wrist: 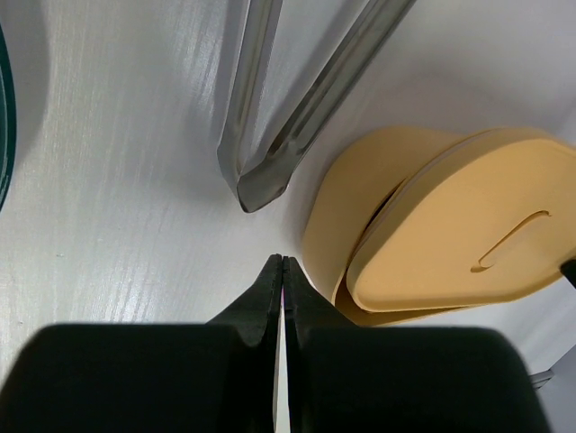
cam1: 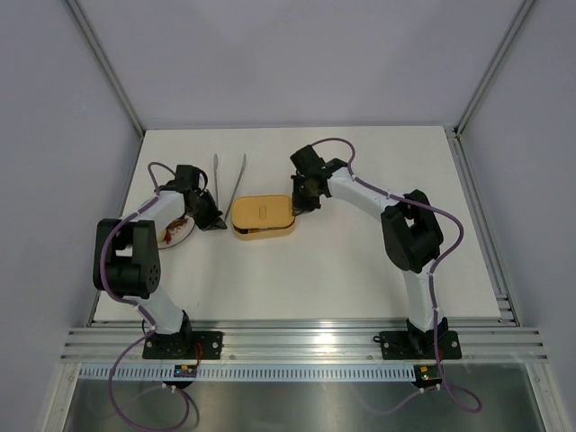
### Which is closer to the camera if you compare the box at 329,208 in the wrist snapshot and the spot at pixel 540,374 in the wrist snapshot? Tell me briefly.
Should be the box at 329,208 in the wrist snapshot.

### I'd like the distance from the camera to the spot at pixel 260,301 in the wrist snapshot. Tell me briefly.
Estimated at 3.7 inches.

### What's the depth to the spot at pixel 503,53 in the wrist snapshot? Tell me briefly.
Approximately 6.8 inches.

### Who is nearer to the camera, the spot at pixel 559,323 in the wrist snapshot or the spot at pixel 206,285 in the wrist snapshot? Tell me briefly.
The nearer one is the spot at pixel 206,285 in the wrist snapshot.

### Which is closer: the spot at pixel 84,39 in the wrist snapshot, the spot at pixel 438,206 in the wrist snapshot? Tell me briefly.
Pretty sure it's the spot at pixel 84,39 in the wrist snapshot.

